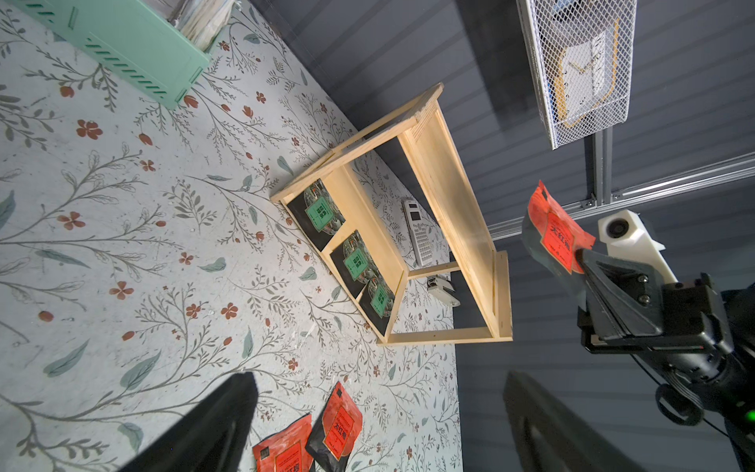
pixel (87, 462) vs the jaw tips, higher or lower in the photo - lower
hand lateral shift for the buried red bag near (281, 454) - left 10.8 centimeters
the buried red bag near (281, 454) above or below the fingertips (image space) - below
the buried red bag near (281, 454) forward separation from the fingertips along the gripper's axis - 10.0 centimeters
